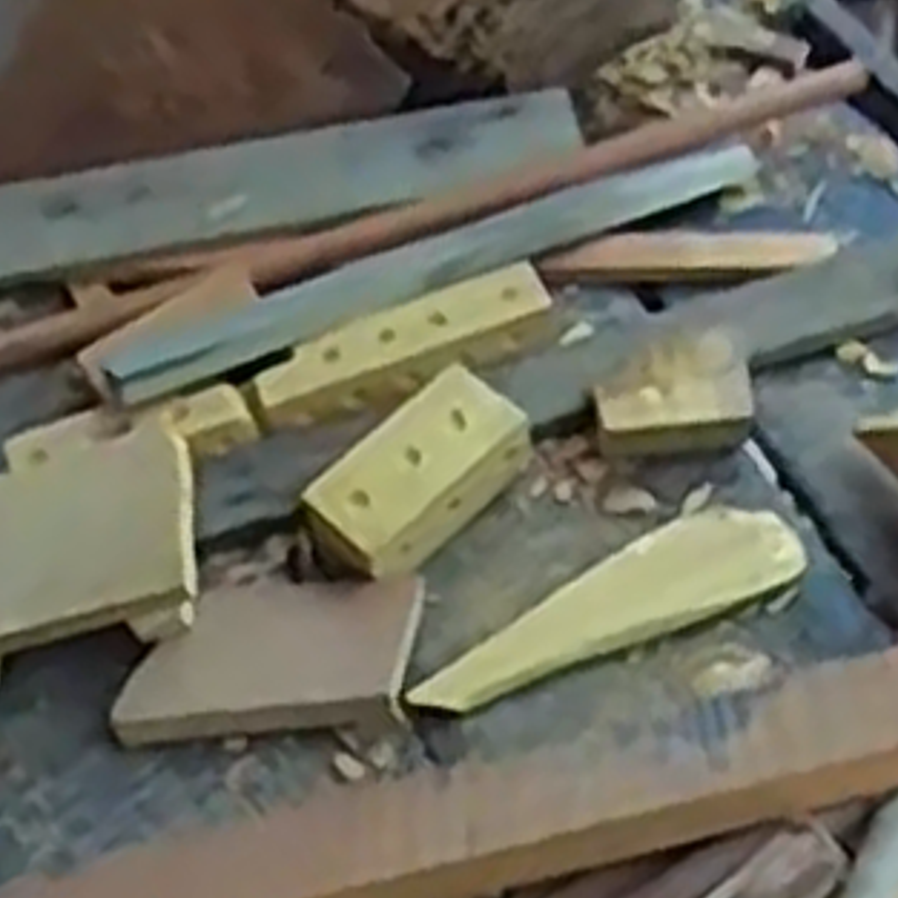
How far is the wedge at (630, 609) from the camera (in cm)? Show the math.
Edge pixels: (407, 692), (800, 537)
Actual size ≈ 20.4 cm
Size in pixels = sqrt((800 - 407)^2 + (692 - 537)^2) = 422 px
Focal length ≈ 1890 px
Distance from the camera = focal length * actual size / size in pixels = 1890 * 20.4 / 422 = 91.4 cm
